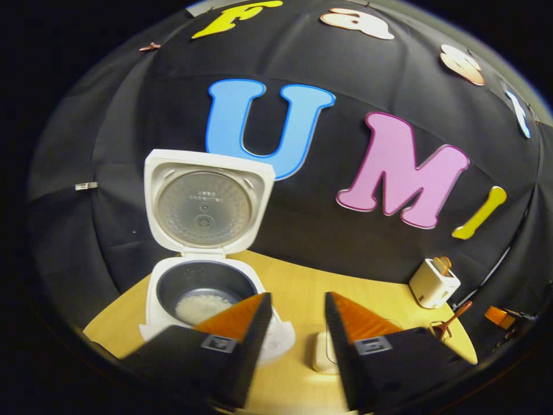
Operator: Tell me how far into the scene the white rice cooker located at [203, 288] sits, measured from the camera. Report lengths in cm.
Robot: About 40.0 centimetres.
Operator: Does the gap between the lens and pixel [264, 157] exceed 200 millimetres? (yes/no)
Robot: Yes
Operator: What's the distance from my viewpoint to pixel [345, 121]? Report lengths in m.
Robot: Its depth is about 0.372 metres.
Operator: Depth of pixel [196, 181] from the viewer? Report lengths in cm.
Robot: I'd say 30.6 centimetres.
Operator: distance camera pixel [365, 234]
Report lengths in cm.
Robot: Pixel [365, 234] sits about 51.7 centimetres away.
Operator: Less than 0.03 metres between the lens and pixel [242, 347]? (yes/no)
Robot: No
